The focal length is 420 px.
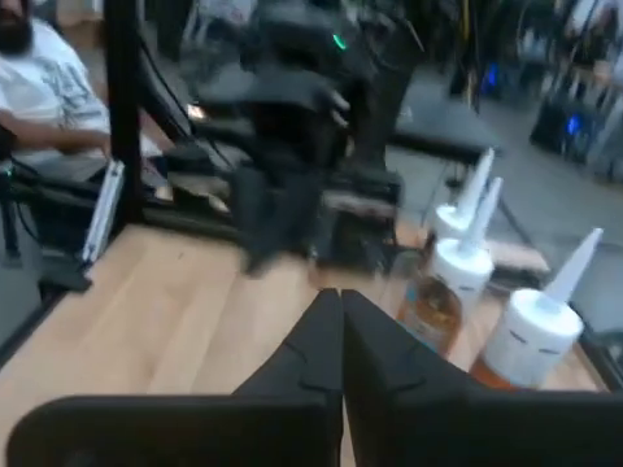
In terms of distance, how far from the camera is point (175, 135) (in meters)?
0.605

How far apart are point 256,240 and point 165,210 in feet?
1.592

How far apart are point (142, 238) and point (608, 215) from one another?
395.2 cm

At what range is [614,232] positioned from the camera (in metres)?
3.266

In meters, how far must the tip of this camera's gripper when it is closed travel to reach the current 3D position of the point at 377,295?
0.548

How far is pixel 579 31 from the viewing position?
188.70 inches

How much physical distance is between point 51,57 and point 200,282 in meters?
1.034

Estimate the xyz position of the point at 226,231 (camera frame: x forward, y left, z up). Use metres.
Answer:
(0.688, 0.140, 0.003)

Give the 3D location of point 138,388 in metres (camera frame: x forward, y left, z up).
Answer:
(0.432, 0.182, -0.163)

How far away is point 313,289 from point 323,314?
1.786 ft

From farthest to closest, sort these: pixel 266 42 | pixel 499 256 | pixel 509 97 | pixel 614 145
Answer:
pixel 509 97 > pixel 614 145 > pixel 499 256 > pixel 266 42

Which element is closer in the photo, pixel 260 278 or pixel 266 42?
pixel 266 42

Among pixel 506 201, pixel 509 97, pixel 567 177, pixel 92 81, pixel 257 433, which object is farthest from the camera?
pixel 509 97

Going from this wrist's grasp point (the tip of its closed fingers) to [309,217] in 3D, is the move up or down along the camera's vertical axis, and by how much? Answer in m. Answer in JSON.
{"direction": "up", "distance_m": 0.031}

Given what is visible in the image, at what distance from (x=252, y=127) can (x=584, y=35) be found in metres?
5.810

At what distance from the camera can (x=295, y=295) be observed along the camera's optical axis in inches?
23.96

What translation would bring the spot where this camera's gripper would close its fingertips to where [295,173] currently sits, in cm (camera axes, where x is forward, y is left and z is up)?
(19.0, 1.9, 6.2)

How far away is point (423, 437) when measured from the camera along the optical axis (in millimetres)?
53

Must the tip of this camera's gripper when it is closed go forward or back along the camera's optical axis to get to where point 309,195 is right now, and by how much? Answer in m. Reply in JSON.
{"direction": "forward", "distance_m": 0.187}

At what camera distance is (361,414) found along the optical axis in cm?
8.1

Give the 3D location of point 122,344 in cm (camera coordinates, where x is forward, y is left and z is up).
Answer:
(47.6, 21.8, -12.8)

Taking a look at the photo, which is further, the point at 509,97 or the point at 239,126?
the point at 509,97

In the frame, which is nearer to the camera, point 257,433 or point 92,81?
point 257,433

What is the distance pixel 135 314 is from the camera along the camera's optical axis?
1.701ft

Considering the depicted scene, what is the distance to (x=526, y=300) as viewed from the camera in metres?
0.313

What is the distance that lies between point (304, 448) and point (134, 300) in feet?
1.831

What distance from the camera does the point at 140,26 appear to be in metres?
0.538
